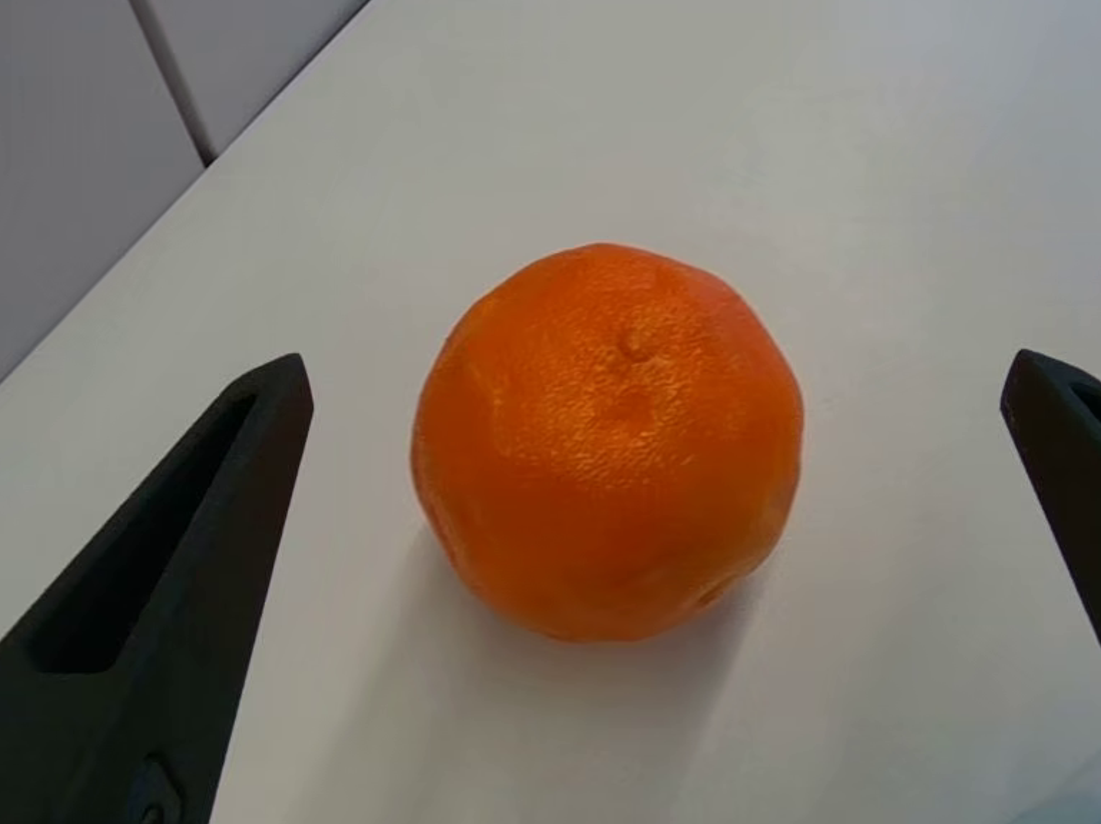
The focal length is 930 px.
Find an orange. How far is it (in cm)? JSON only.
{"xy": [606, 442], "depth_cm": 14.9}
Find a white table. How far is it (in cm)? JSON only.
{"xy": [955, 152], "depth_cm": 28.0}
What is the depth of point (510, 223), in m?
0.27
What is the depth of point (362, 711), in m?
0.20
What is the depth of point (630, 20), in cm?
30.9
